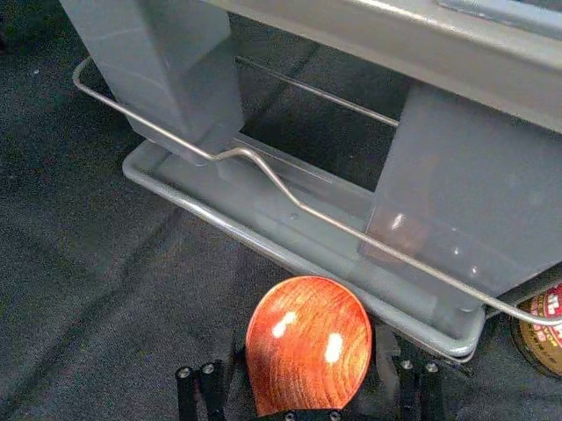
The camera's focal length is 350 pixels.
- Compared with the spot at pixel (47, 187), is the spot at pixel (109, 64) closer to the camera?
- Yes.
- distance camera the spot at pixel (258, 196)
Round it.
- ~22 centimetres.
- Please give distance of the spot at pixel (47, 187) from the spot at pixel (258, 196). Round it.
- ~15 centimetres.
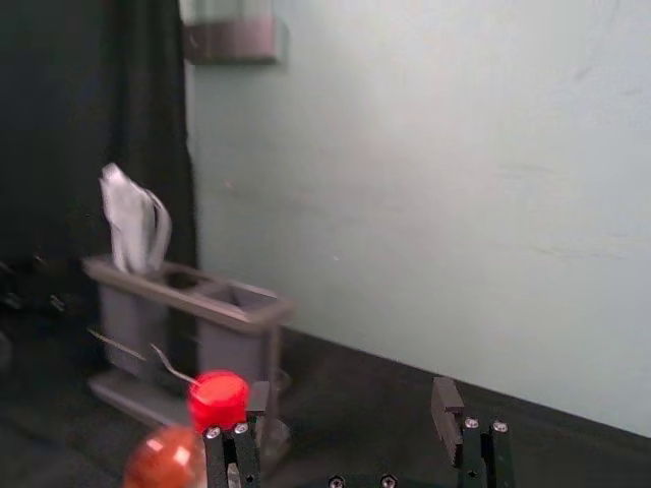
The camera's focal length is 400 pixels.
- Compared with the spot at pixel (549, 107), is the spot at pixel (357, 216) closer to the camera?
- No.
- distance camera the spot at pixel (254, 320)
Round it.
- ~32 centimetres.
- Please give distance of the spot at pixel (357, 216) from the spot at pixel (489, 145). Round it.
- ~30 centimetres.
